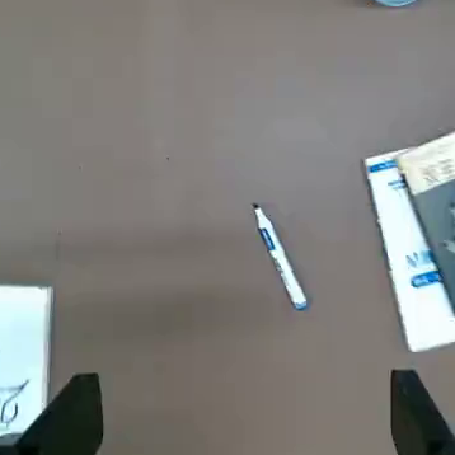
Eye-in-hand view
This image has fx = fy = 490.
In a straight line, how far is the marker seen at column 266, row 228 from the fingertips? (Unit: centimeters)
42.6

